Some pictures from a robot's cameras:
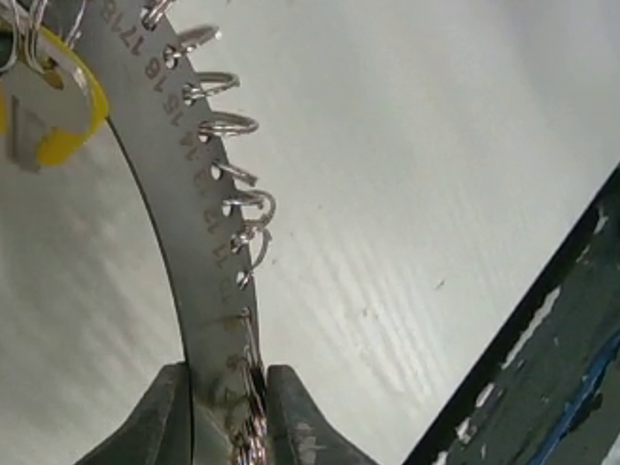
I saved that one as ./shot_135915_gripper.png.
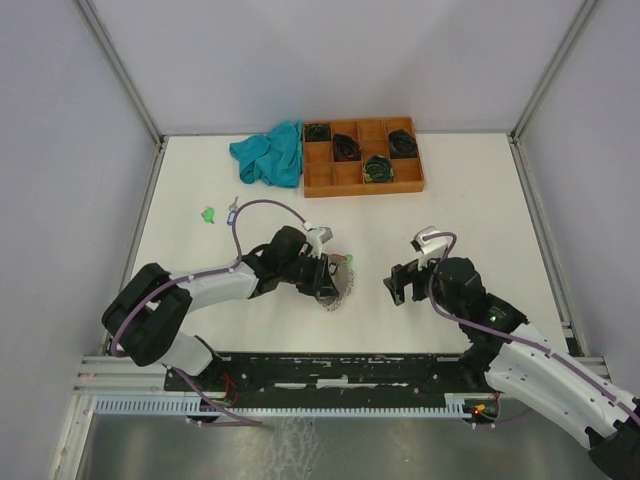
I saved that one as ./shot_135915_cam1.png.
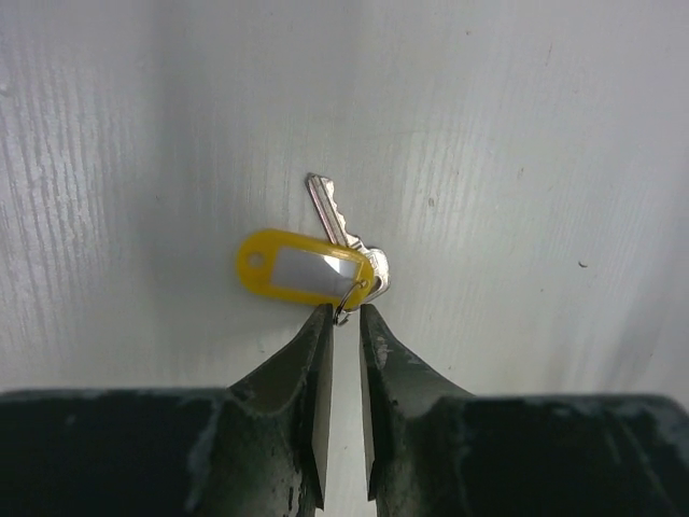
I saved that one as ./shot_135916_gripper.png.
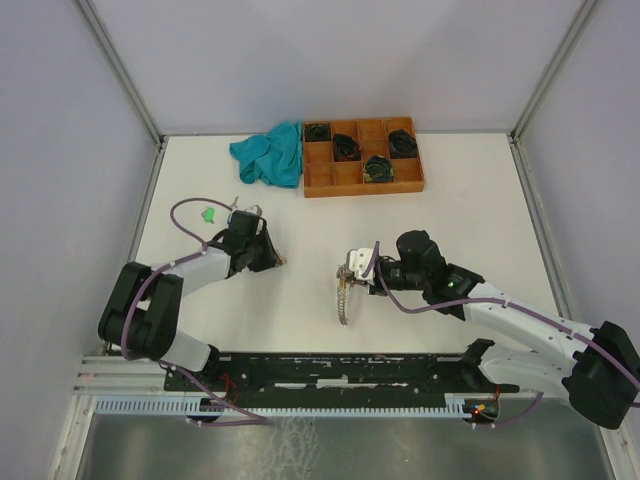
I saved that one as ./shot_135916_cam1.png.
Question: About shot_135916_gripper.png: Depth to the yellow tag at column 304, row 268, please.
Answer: Approximately 5.4 in.

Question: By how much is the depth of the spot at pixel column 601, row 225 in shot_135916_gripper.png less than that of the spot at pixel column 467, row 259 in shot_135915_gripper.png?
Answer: 3.0 in.

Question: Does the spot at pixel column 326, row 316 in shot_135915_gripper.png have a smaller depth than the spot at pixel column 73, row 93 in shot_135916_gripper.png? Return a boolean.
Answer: False

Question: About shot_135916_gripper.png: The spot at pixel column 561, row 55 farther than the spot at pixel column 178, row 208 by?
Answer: Approximately 1.5 in.

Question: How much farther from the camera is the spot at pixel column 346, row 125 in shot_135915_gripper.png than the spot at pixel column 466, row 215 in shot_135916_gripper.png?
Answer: 2.3 in.

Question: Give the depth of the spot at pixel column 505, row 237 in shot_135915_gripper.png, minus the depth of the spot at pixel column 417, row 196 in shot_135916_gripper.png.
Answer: 5.6 in.

